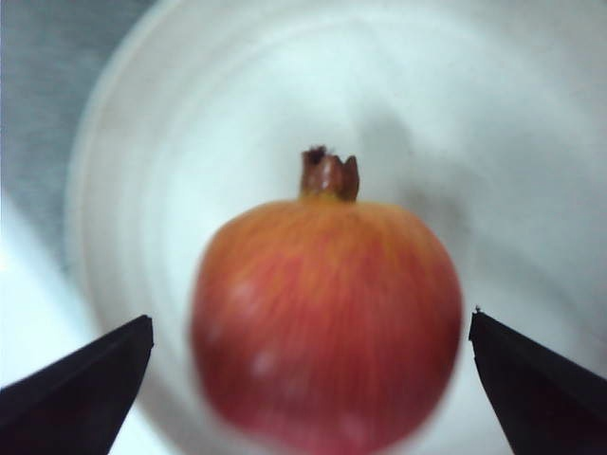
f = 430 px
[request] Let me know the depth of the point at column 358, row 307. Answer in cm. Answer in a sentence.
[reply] Relative to the camera, the point at column 358, row 307 sits at a depth of 8.9 centimeters.
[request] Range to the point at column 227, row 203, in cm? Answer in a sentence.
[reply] From where the picture was taken, the point at column 227, row 203 is about 16.9 centimeters away.
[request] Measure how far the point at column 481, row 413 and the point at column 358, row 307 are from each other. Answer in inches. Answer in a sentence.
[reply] The 3D distance between the point at column 481, row 413 and the point at column 358, row 307 comes to 3.7 inches.
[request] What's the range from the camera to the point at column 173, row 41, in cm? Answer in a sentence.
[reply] The point at column 173, row 41 is at a depth of 15.3 centimeters.
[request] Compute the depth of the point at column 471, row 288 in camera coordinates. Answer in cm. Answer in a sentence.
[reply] Along the camera's viewing axis, the point at column 471, row 288 is 15.0 centimeters out.
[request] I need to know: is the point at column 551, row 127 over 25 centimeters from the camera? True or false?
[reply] false
